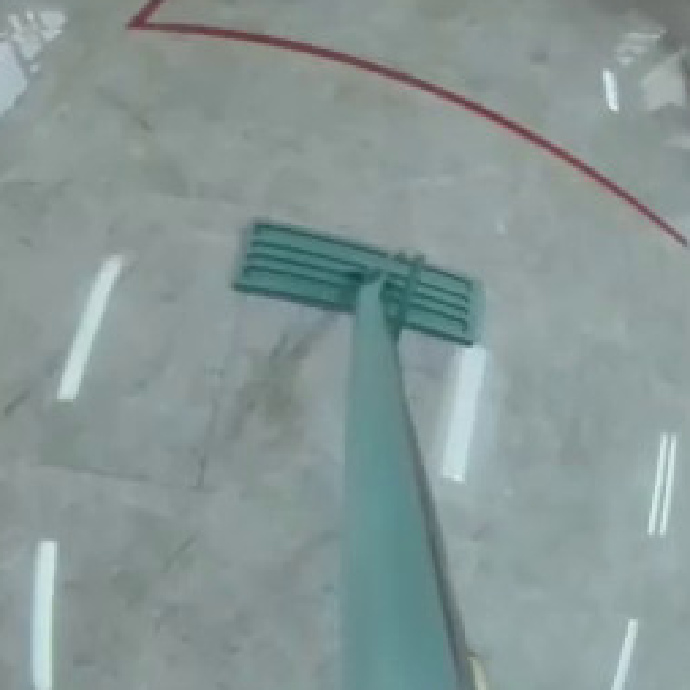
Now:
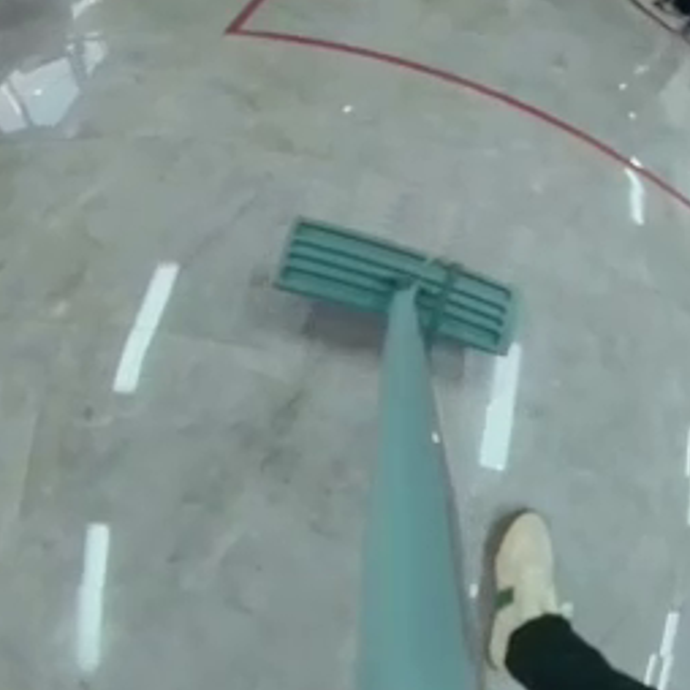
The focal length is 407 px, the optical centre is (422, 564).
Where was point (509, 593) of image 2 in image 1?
hidden
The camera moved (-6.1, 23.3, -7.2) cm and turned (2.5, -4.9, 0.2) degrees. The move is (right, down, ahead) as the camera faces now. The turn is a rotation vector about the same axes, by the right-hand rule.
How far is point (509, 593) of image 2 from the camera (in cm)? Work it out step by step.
Same point in image 1: hidden, so can't triangulate
Estimated depth ≈ 60.4 cm
